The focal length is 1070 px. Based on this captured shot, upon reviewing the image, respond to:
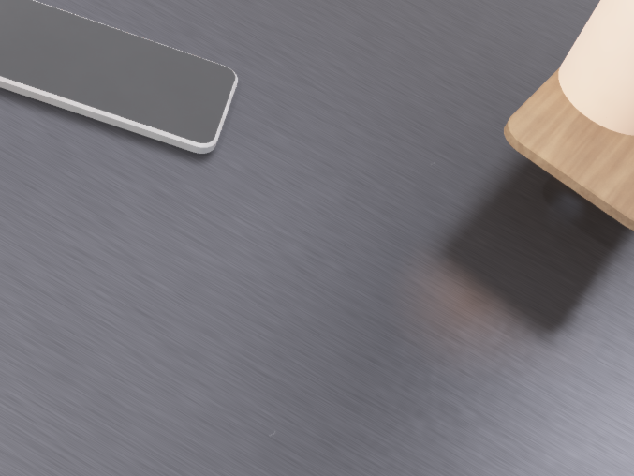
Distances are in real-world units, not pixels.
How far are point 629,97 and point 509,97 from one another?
127mm

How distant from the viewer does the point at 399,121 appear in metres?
0.70

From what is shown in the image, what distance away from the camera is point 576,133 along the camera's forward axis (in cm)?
64.7

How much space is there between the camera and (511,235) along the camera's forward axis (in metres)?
0.67

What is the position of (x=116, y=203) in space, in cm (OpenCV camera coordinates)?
(-11.0, -1.9, 58.8)

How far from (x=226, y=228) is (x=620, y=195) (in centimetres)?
22.7

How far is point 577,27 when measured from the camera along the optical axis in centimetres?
84.0

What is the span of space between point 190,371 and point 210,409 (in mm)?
23

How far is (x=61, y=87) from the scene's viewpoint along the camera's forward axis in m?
0.62

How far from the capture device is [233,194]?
0.62 metres

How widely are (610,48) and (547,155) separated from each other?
0.07 metres

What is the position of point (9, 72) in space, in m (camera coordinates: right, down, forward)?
(-0.178, -0.096, 0.617)

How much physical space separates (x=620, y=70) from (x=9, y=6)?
370mm

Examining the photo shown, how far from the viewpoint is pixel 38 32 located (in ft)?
2.12

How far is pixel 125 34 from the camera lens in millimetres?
668

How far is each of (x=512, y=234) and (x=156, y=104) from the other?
232 mm

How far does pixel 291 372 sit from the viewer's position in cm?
55.1

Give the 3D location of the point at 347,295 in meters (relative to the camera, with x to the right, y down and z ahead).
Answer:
(0.017, 0.032, 0.595)

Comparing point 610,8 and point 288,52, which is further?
point 288,52

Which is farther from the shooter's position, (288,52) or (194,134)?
(288,52)
